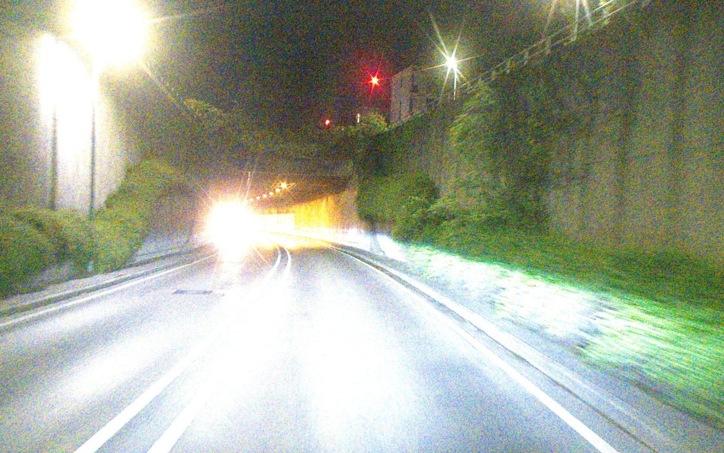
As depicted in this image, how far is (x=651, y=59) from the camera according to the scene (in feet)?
31.6

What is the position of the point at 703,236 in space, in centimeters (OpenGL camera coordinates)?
(397, -11, -805)

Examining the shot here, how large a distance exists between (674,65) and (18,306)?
1045 cm

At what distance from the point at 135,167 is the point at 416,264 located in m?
11.3

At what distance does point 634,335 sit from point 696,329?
82 cm

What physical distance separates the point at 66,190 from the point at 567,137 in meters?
13.2

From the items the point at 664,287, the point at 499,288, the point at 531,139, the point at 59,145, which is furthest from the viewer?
the point at 59,145

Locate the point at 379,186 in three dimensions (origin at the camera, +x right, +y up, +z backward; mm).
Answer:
(875, 1894, -34290)

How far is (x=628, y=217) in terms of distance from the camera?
10.1 m

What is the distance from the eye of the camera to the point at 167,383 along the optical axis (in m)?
6.38

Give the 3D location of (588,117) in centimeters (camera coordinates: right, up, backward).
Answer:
(389, 179, -1185)

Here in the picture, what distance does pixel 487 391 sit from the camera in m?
6.55

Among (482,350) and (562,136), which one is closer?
(482,350)

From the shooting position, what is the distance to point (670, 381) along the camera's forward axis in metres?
5.75

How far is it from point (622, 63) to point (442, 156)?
582 inches

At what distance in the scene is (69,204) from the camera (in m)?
19.1

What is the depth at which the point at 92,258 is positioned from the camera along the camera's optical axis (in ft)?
58.7

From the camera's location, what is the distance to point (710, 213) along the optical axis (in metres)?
7.94

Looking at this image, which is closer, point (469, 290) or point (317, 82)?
point (469, 290)

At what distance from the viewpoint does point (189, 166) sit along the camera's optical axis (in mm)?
35437

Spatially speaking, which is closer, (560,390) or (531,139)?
(560,390)

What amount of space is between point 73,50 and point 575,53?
1335 centimetres

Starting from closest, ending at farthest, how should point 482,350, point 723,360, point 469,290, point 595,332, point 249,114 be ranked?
1. point 723,360
2. point 595,332
3. point 482,350
4. point 469,290
5. point 249,114
